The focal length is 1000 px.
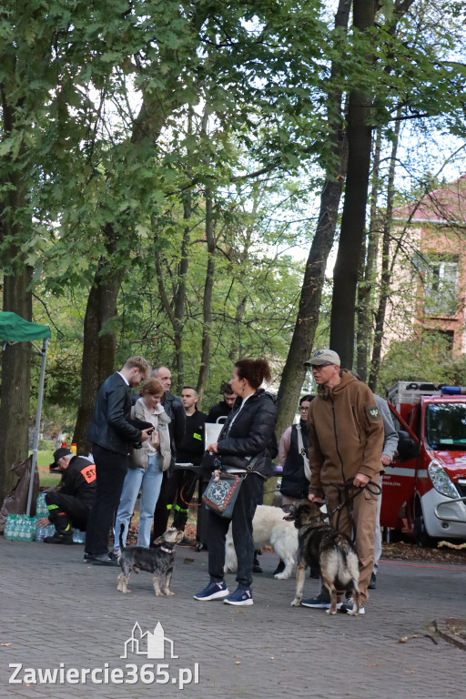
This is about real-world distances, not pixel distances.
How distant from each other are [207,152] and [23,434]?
5886mm

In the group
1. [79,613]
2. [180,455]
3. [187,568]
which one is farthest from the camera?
[180,455]

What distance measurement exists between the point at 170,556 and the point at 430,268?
10.4m

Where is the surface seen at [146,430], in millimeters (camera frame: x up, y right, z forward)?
(-846, -913, 10461)

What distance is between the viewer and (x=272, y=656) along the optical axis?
6340 mm

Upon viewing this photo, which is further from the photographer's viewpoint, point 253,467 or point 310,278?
point 310,278

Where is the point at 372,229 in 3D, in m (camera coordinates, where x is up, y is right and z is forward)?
(2.59, 3.02, 21.55)

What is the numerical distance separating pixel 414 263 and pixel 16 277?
756 cm

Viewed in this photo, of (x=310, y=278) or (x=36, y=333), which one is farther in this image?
(x=310, y=278)

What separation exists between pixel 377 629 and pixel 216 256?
17.8 m

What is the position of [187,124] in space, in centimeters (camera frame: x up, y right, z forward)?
(265, -53, 1171)

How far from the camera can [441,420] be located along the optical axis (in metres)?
15.5

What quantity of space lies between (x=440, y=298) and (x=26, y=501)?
18604 mm

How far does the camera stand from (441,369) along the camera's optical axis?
114 feet

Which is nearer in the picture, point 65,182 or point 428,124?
point 65,182

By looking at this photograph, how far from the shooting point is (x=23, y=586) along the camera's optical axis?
8711 millimetres

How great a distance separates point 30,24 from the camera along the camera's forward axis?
11.2 metres

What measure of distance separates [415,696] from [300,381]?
11519 millimetres

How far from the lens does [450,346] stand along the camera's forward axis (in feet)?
123

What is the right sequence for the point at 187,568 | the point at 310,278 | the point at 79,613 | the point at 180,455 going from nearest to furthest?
the point at 79,613
the point at 187,568
the point at 180,455
the point at 310,278

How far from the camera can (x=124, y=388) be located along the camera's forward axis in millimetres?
10188

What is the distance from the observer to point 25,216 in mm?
12406

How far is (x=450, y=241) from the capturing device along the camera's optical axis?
96.2 ft
